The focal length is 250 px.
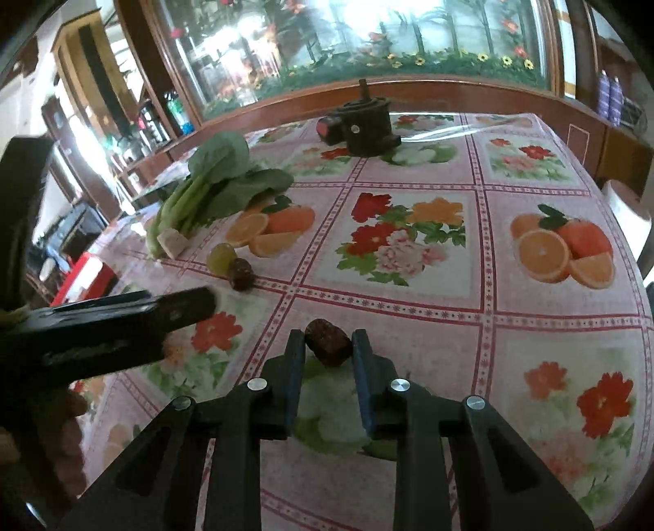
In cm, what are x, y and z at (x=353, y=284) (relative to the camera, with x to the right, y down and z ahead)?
(1.8, 0.8, 15.5)

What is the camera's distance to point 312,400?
114 millimetres

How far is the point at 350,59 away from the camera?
764 millimetres

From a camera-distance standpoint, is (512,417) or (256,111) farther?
(256,111)

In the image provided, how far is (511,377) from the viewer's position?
0.086m

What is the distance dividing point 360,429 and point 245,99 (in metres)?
1.374

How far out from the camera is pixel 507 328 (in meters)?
0.102

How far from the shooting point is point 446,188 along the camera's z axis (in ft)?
0.610

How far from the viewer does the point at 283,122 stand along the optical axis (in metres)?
1.028

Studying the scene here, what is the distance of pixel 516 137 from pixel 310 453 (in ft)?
1.159

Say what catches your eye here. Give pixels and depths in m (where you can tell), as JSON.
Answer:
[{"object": "brown date-like fruit", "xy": [328, 342], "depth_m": 0.119}, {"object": "tablecloth", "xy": [531, 326], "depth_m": 0.095}, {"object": "table", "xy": [531, 172]}]

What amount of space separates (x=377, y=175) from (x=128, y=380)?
0.963 feet

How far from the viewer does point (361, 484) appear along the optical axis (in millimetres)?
81

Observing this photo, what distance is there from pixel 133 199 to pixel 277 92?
33.95 inches

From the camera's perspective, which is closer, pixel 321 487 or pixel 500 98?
pixel 321 487

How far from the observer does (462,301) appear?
123mm

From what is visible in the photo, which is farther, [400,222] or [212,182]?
[212,182]

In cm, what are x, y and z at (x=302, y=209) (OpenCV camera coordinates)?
(-2.0, -5.7, 22.2)
